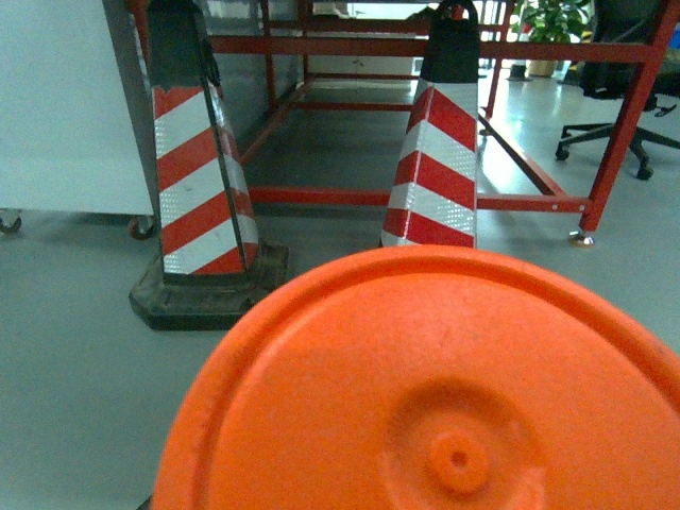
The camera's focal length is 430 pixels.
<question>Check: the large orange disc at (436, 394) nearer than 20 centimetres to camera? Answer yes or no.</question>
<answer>yes</answer>
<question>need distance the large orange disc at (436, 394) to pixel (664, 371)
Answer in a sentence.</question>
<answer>The estimated distance from pixel (664, 371) to the large orange disc at (436, 394) is 4.5 centimetres.</answer>
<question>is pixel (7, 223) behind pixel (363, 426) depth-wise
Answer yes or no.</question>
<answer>yes</answer>
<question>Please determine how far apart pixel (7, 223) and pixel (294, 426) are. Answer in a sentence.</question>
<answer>The estimated distance from pixel (294, 426) to pixel (7, 223) is 165.7 centimetres.</answer>
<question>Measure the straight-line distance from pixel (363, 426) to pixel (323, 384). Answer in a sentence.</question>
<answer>As the crow flies, pixel (363, 426) to pixel (323, 384) is 1.2 centimetres.</answer>
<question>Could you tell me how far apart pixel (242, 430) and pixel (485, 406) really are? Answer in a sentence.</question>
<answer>The actual distance between pixel (242, 430) and pixel (485, 406) is close to 4.7 centimetres.</answer>
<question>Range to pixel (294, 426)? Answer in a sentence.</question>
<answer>As far as I can tell, pixel (294, 426) is 8.4 centimetres from the camera.</answer>
